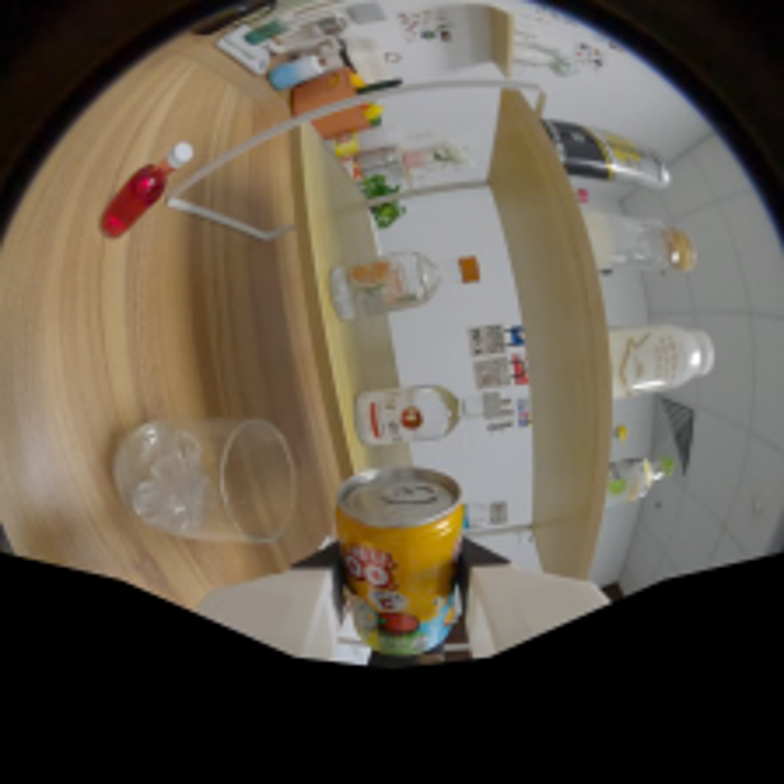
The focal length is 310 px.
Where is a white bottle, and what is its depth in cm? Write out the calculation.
Location: (383, 418)
Edges: (415, 386), (421, 438)
Size in the image = √((421 - 415)² + (438 - 386)²) = 52 px
Actual size ≈ 3.4 cm
Distance from the camera = focal length × actual size / size in the image = 310 × 3.4 / 52 = 20.3 cm
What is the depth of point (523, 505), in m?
2.069
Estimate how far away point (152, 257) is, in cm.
18.4
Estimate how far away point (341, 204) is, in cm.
23.1
